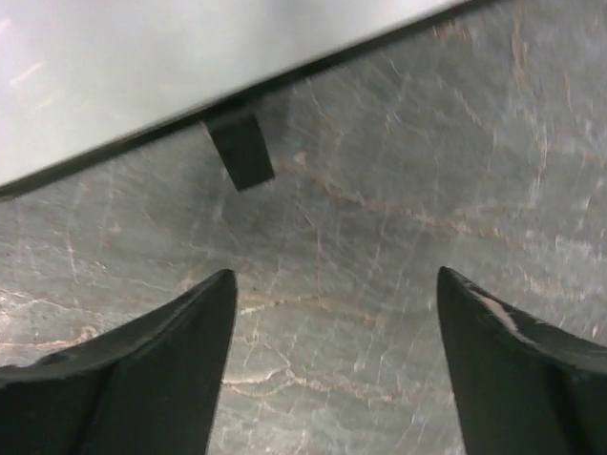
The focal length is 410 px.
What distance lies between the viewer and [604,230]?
0.17 metres

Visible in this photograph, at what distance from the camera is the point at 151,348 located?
9.0 centimetres

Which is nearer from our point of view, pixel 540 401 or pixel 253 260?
pixel 540 401

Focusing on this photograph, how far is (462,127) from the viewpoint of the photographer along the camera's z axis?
0.491ft

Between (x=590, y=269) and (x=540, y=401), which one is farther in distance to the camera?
(x=590, y=269)

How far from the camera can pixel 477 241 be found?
167mm

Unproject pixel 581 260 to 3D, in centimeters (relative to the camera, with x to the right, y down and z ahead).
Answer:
(12.6, 1.5, 17.5)

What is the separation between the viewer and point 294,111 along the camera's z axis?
14.2 cm

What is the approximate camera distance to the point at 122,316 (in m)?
0.16

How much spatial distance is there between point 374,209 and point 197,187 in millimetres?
65

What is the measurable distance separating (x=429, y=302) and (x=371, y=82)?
94mm

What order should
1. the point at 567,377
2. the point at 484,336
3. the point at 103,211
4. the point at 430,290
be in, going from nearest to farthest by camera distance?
the point at 567,377 → the point at 484,336 → the point at 103,211 → the point at 430,290

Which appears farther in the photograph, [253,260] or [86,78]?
[253,260]

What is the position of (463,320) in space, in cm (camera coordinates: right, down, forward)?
(4.4, 2.6, 11.0)

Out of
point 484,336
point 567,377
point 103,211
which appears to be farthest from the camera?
point 103,211

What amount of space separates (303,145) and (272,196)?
0.071 feet

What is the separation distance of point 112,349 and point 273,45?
0.08 meters

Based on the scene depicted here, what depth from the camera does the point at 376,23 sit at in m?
0.11

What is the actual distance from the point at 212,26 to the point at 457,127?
0.10 metres

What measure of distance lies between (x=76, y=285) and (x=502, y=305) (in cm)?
14.4

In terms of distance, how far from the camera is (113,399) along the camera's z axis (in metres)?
0.08

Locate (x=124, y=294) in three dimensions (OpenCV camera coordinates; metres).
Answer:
(-0.066, 0.025, 0.159)

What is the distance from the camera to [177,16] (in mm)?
92
